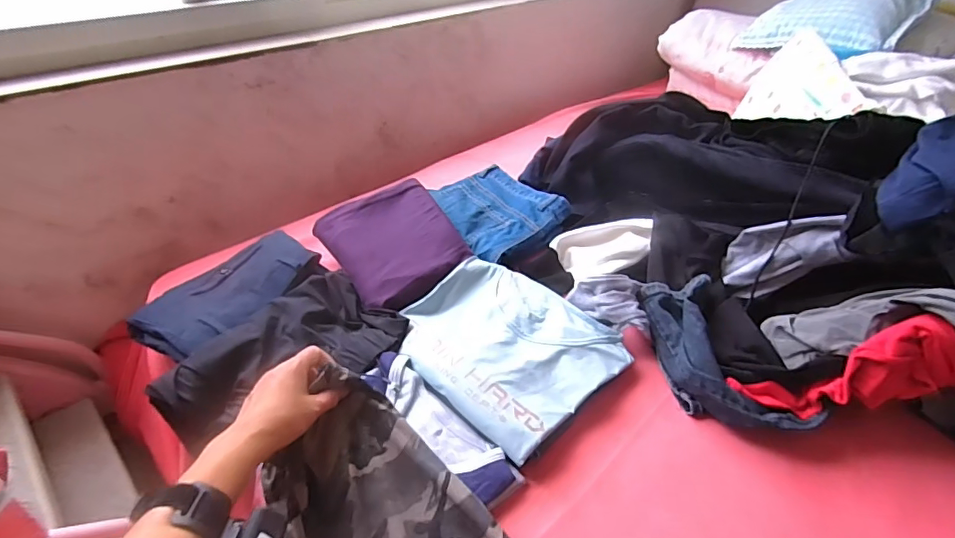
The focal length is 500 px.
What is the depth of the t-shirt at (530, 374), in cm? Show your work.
Opposite edges: (441, 280), (575, 413)
Actual size ≈ 25.8 cm
Apparent size = √((575 − 441)² + (413 − 280)²) = 189 px
Distance from the camera = focal length × actual size ÷ apparent size = 500 × 25.8 ÷ 189 = 68.3 cm
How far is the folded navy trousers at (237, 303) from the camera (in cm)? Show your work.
Opposite edges: (143, 344), (304, 247)
Actual size ≈ 27.2 cm
Apparent size = √((304 − 143)² + (344 − 247)²) = 188 px
Distance from the camera = focal length × actual size ÷ apparent size = 500 × 27.2 ÷ 188 = 72.3 cm
